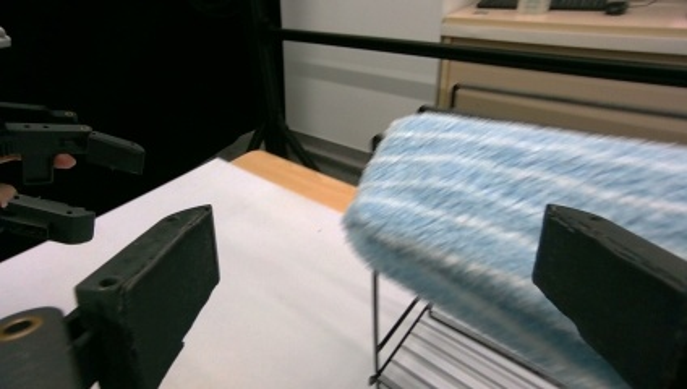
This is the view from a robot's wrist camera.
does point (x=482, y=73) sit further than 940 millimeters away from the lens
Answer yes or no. Yes
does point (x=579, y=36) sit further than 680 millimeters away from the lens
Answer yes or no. Yes
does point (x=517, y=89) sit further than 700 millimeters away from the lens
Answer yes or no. Yes
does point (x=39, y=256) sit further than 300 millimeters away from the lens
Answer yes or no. Yes
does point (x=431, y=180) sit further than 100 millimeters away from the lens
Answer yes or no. Yes
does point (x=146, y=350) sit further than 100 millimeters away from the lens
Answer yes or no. No
